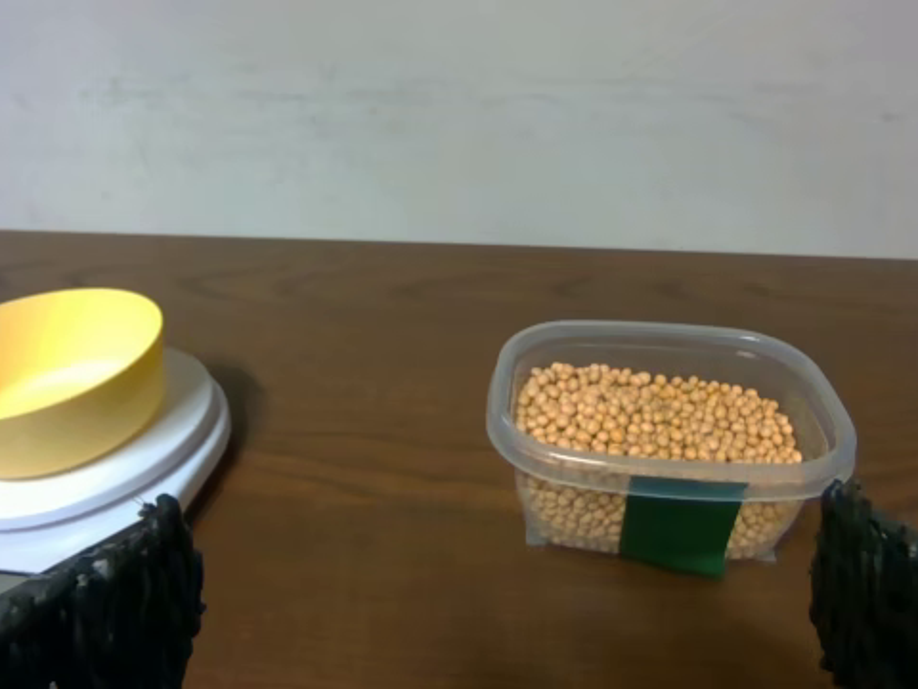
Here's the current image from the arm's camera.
How much more forward travel do the fingers need to be level with the pale yellow bowl at [25, 389]?
Approx. 8.7 inches.
How far is it from the fingertips to the green label at [676, 527]?
Approx. 7.8 inches.
Which way is the pale yellow bowl at [25, 389] from the fingertips, left or right, and how far?
Left: 10.1 inches.
